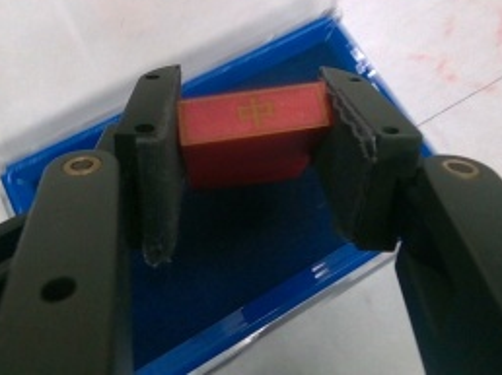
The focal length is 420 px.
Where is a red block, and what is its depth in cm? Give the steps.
Location: (250, 135)
Endpoints: (182, 145), (327, 126)
Size in pixels = sqrt((327 - 182)^2 + (145 - 126)^2) = 146 px
Real size: about 3.3 cm
Distance from the camera = focal length * real size / size in pixels = 420 * 3.3 / 146 = 9.5 cm
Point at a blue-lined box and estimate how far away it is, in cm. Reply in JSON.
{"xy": [236, 249], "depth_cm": 13.5}
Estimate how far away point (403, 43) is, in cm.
17.9
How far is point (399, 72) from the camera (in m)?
0.17
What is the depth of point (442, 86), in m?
0.17
